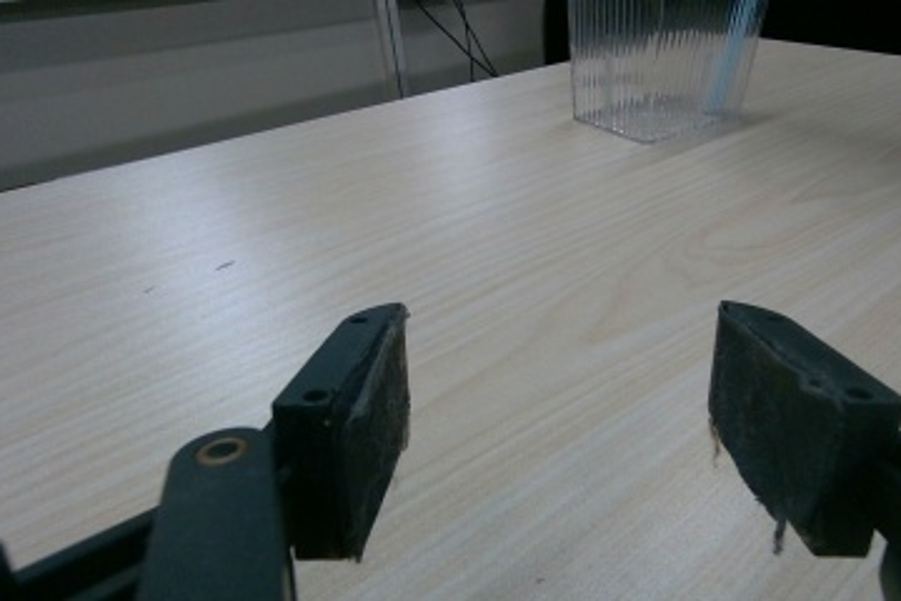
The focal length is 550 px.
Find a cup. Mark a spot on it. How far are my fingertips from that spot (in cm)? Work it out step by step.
Where the fingertips would meet: pixel (564, 336), depth ≈ 11.4 cm
Cup: pixel (659, 51), depth ≈ 31.6 cm
Forward = object depth - fingertip depth = 31.6 - 11.4 = 20.2 cm
Right of the fingertips ≈ 7.3 cm
Down from the fingertips ≈ -15.3 cm
Total distance = √(forward² + right² + down²) = √(20.2² + 7.3² + (-15.3)²) = 26.4 cm
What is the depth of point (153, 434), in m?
0.17
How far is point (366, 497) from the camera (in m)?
0.08
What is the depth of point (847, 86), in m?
0.44
